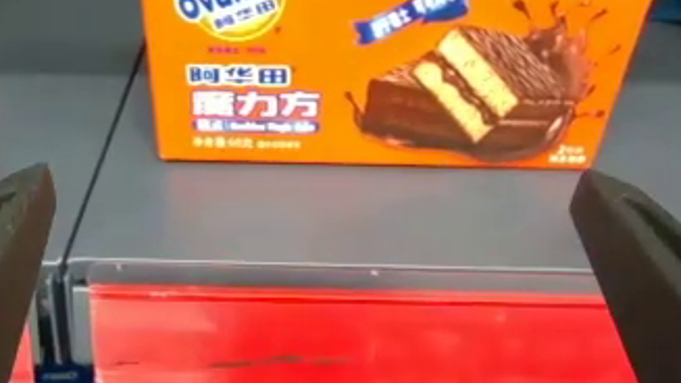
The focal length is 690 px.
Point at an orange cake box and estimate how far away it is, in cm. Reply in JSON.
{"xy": [394, 15], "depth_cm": 23.9}
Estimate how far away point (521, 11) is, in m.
0.240
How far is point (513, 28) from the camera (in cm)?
24.4
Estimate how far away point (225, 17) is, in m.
0.236
